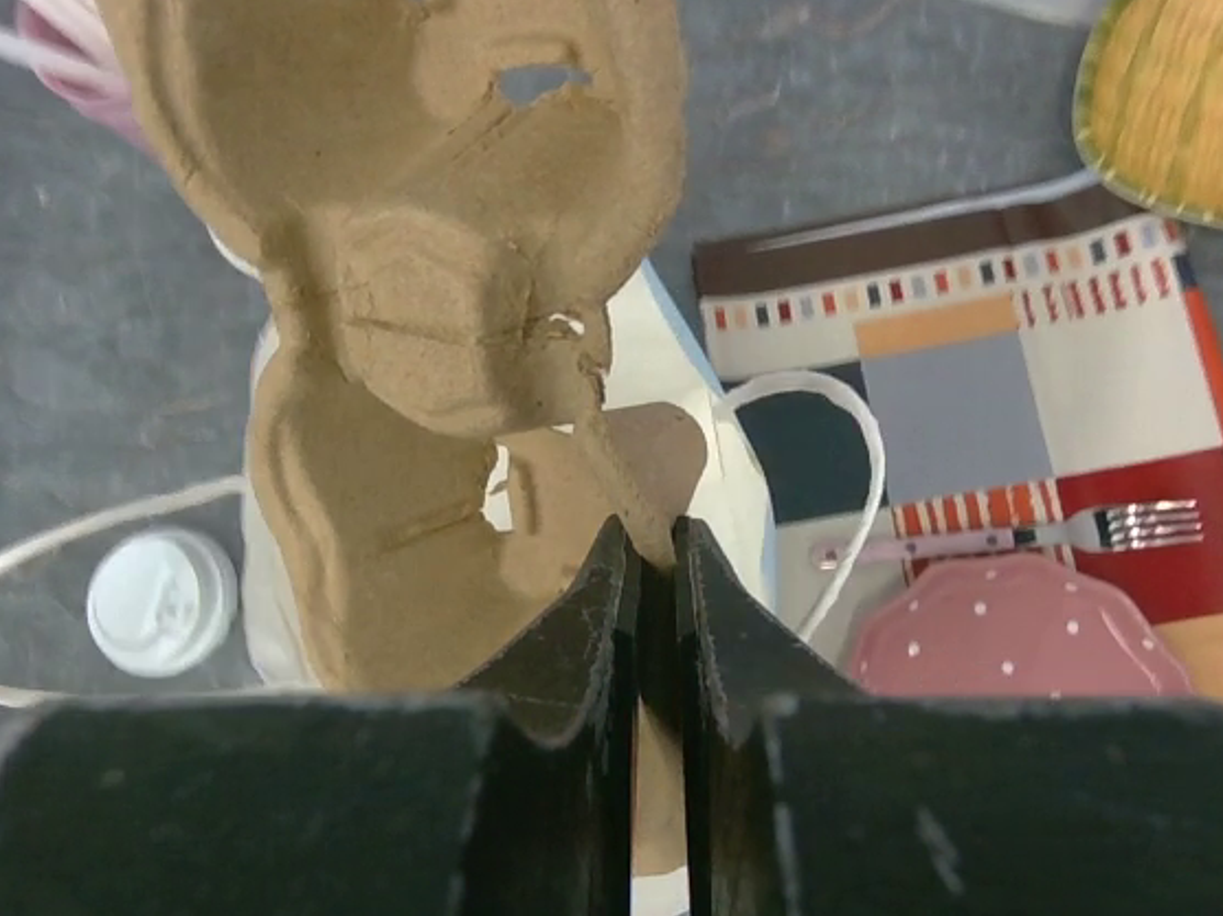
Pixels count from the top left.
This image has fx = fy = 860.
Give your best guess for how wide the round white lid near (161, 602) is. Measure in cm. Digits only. 9.1
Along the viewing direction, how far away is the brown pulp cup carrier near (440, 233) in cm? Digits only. 12.3
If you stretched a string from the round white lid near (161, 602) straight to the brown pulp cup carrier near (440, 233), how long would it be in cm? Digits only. 50.3
